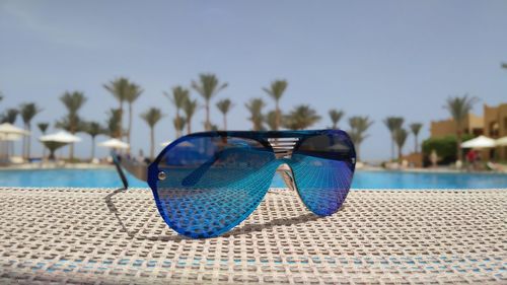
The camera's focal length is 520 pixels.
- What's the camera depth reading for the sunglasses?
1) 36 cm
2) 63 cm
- 1) 36 cm
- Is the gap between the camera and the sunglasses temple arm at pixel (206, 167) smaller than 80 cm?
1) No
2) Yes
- 2) Yes
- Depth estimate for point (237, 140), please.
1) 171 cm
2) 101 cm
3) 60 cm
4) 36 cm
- 4) 36 cm
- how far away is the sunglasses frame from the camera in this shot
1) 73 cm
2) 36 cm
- 2) 36 cm
